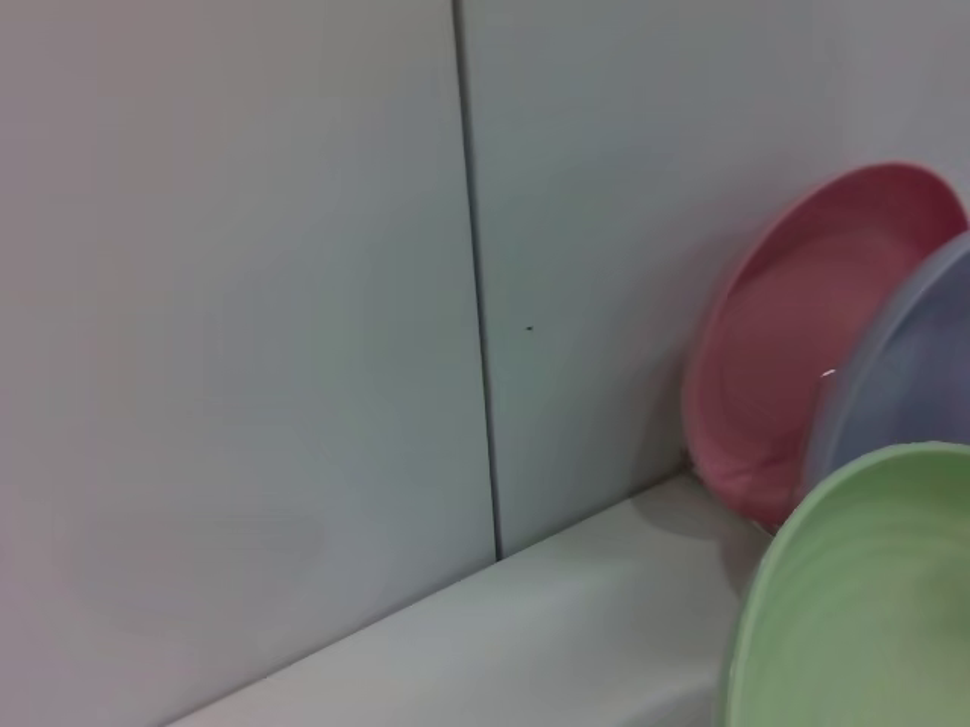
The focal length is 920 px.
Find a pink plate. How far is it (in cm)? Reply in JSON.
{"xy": [802, 335], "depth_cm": 49.2}
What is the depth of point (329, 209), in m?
0.357
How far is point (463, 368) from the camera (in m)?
0.429
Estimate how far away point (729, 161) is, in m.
0.464
